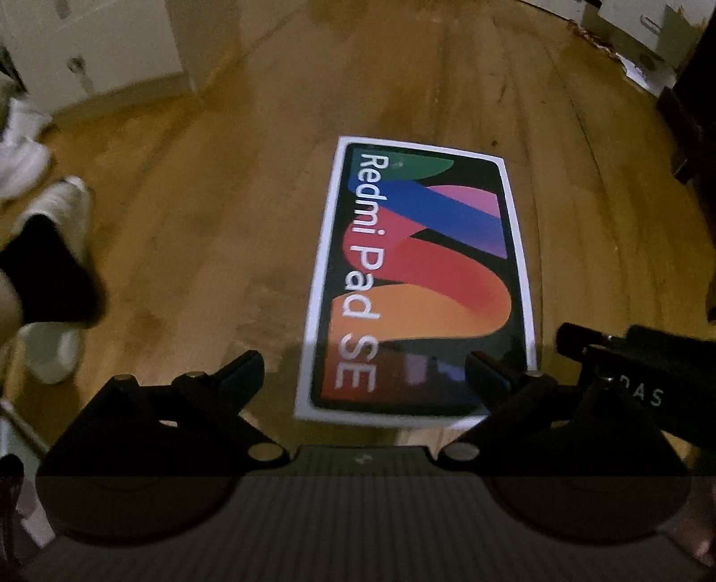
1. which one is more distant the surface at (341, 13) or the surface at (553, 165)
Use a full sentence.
Comparing the surface at (341, 13) with the surface at (553, 165), the object at greater depth is the surface at (341, 13).
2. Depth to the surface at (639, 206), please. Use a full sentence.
From the viewpoint of this photo, the surface at (639, 206) is 36.9 cm away.
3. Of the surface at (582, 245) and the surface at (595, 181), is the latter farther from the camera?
yes
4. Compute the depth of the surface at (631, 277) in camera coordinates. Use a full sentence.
The surface at (631, 277) lies at roughly 30.8 cm from the camera.
